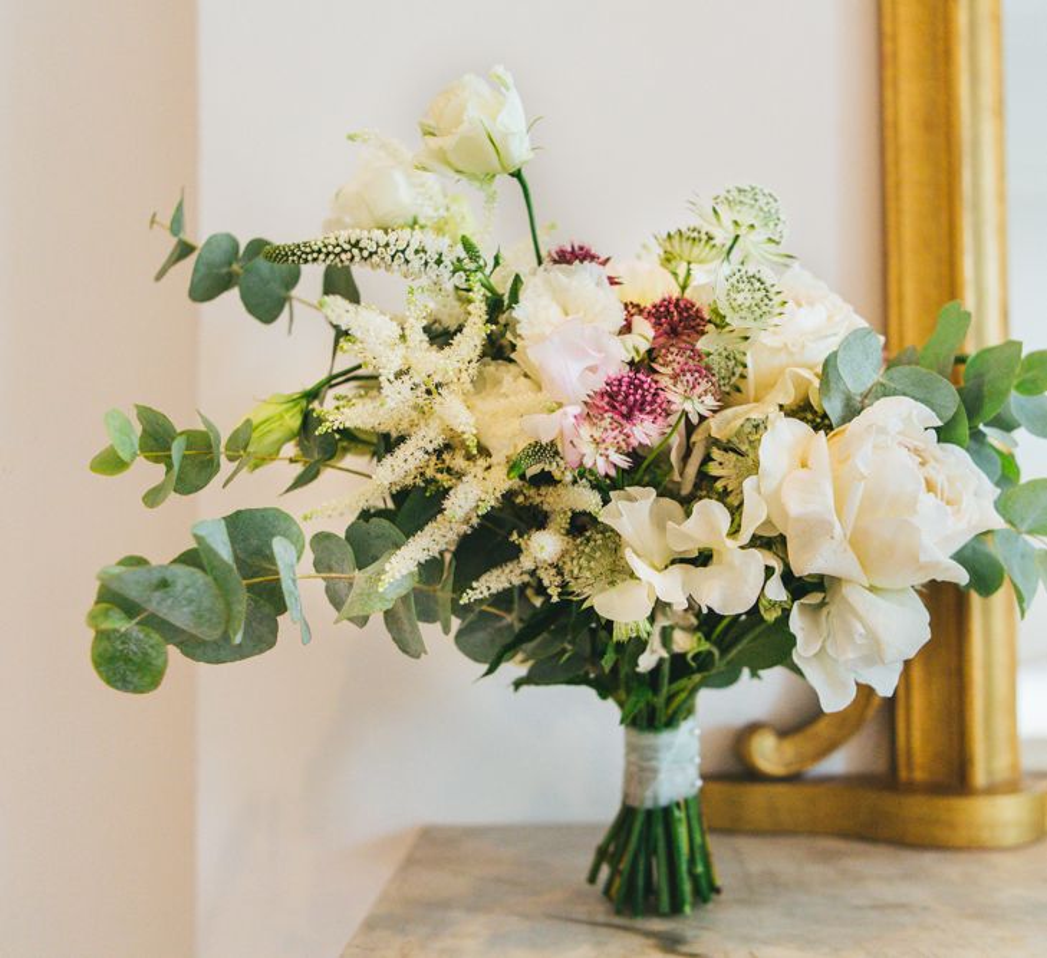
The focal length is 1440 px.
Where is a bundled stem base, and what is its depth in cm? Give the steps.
Pixel: (657, 859)
Opposite edges: (591, 884), (707, 835)
Apparent span = √((707 - 591)² + (884 - 835)²) = 126 px
Physical span ≈ 8.0 cm
Distance = focal length · physical span / apparent span = 1440 · 8.0 / 126 = 91.4 cm
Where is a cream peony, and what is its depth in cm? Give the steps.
Pixel: (868, 535)
Opposite edges: (845, 704), (885, 400)
Apparent span = √((885 - 845)² + (704 - 400)²) = 307 px
Physical span ≈ 16.0 cm
Distance = focal length · physical span / apparent span = 1440 · 16.0 / 307 = 75.0 cm
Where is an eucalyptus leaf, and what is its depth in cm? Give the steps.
Pixel: (173, 596)
Opposite edges: (102, 569), (226, 618)
Apparent span = √((226 - 102)² + (618 - 569)²) = 133 px
Physical span ≈ 6.5 cm
Distance = focal length · physical span / apparent span = 1440 · 6.5 / 133 = 70.4 cm
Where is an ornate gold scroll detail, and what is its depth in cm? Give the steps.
Pixel: (804, 740)
Opposite edges: (744, 763), (882, 700)
Apparent span = √((882 - 744)² + (763 - 700)²) = 152 px
Physical span ≈ 11.1 cm
Distance = focal length · physical span / apparent span = 1440 · 11.1 / 152 = 105.2 cm
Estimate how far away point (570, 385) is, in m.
0.764
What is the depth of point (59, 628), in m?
1.137
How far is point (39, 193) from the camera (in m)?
1.147
